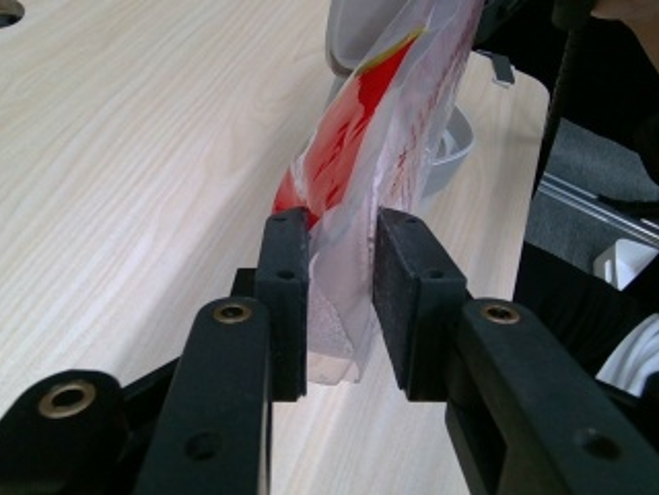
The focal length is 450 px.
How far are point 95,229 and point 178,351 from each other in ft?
0.35

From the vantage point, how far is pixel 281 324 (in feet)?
0.28

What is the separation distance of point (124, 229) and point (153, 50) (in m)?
0.20

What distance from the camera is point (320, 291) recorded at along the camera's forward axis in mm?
112

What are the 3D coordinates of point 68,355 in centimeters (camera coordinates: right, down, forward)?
(-15.6, 6.5, 26.1)

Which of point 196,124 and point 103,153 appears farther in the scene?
point 196,124

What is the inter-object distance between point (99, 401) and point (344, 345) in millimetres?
65

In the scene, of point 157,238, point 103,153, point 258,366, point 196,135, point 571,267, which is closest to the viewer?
point 258,366

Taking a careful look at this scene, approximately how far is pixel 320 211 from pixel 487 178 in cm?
33.2

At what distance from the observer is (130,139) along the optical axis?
1.156ft

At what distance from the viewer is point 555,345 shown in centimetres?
7.0

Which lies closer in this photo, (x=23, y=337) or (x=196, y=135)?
(x=23, y=337)

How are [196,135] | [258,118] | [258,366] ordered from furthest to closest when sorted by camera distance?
[258,118] > [196,135] > [258,366]

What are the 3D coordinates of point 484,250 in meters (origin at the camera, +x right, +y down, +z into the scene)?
(0.127, 0.003, 0.371)

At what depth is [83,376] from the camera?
63 mm

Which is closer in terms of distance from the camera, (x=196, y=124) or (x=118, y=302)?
(x=118, y=302)

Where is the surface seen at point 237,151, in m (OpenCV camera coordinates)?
(-0.077, -0.080, 0.369)

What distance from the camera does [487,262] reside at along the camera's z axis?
14.37 inches

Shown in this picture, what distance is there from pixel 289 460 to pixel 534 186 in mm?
334

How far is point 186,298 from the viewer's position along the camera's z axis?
296 millimetres

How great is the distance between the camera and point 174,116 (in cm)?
37.4

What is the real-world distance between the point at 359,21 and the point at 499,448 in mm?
250

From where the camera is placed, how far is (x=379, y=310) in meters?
0.11
